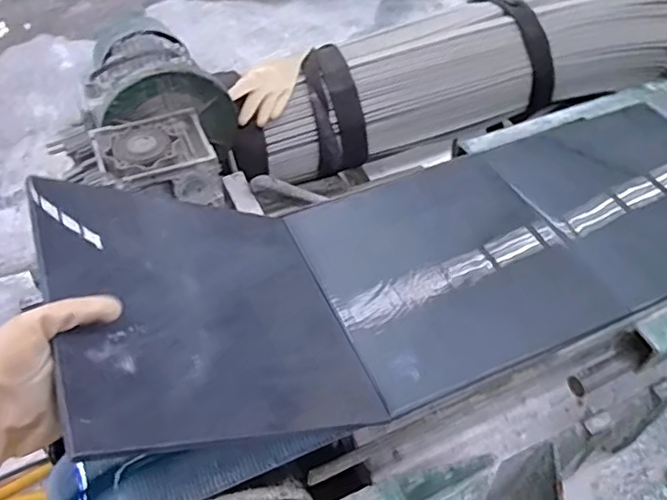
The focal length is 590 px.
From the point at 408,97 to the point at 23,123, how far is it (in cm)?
145.5

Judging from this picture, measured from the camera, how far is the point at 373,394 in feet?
1.956

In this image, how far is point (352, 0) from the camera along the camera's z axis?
98.25 inches

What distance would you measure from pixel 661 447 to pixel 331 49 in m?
0.898

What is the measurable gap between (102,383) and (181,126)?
0.473 m

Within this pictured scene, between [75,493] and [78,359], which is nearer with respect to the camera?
[78,359]

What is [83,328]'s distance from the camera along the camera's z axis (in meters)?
0.466

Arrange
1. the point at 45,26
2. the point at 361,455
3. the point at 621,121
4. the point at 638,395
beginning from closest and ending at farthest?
the point at 361,455 < the point at 638,395 < the point at 621,121 < the point at 45,26

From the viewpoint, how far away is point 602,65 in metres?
1.103

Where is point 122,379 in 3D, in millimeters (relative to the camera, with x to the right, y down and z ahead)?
(-163, 100, 453)

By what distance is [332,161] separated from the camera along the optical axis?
3.605 feet

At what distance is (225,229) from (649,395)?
0.595 metres

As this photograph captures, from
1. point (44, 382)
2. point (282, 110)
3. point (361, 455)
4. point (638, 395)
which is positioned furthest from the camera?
point (282, 110)

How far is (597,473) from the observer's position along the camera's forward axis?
2.957ft

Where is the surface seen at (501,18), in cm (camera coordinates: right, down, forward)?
(31.5, -43.5, 109.9)

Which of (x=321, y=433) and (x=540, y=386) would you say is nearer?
(x=321, y=433)

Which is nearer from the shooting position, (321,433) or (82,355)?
(82,355)

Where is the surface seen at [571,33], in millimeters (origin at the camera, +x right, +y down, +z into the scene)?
(443, -404, 1089)

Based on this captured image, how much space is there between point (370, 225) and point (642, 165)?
0.428m

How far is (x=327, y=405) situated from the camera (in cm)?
54.6

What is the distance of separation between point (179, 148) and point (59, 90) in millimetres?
1484

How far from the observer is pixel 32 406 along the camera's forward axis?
0.431 m

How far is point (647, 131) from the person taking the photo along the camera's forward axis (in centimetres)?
89.7
